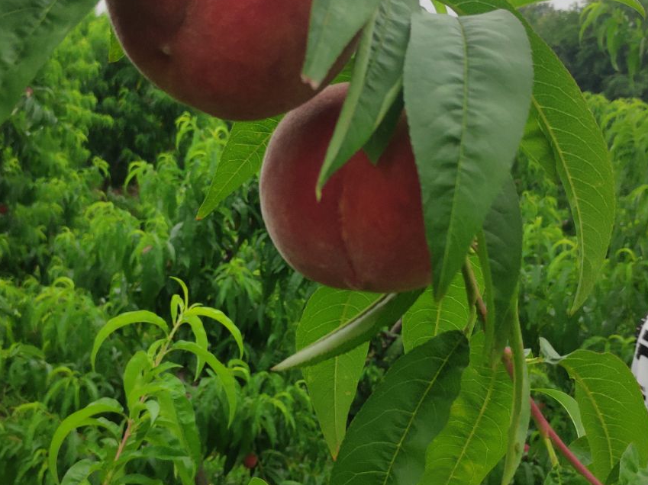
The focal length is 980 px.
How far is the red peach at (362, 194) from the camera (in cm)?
30.3
